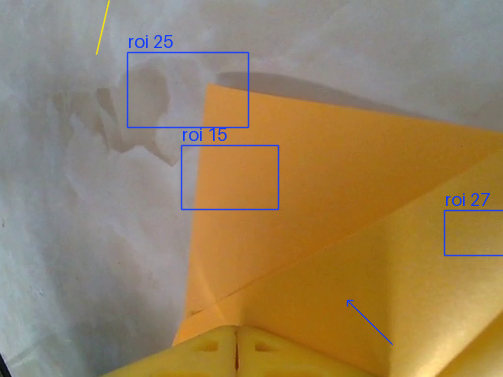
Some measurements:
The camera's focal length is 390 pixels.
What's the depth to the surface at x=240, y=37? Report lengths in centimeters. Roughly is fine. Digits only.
9
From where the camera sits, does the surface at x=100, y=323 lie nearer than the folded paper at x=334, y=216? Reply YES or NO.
NO
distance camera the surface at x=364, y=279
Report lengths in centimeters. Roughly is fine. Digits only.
7
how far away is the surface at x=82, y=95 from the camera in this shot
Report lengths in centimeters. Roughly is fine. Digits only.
14
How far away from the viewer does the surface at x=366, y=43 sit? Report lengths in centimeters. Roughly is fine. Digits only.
7
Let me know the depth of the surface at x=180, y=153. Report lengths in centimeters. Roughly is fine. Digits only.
11
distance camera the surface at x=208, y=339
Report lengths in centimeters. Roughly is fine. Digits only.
8
